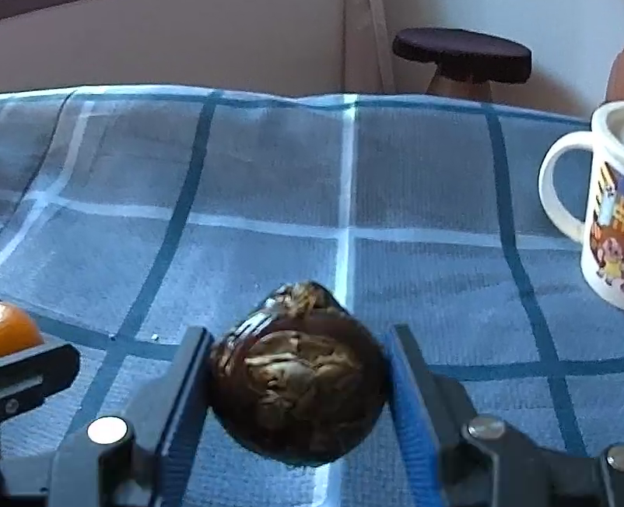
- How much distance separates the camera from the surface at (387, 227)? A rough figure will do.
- Around 29 cm.
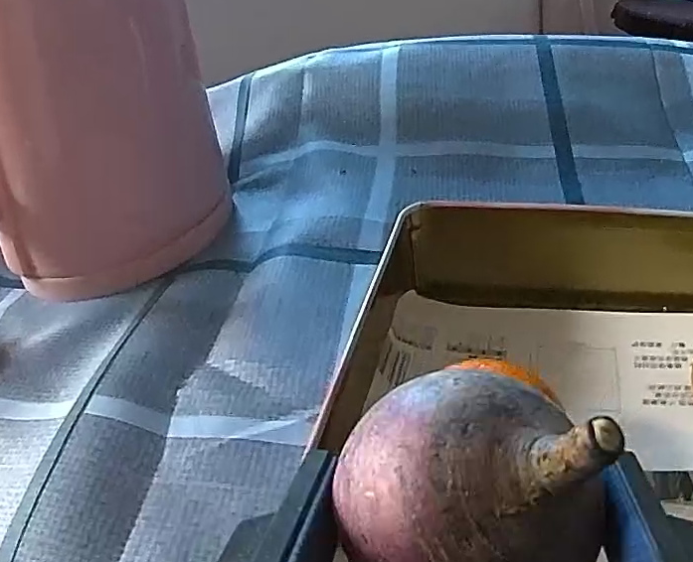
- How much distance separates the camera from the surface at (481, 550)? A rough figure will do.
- Around 8 cm.
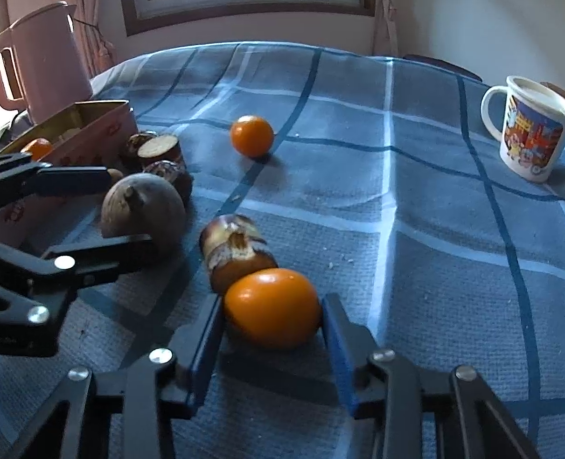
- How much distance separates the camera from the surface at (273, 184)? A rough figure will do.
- Around 21 cm.
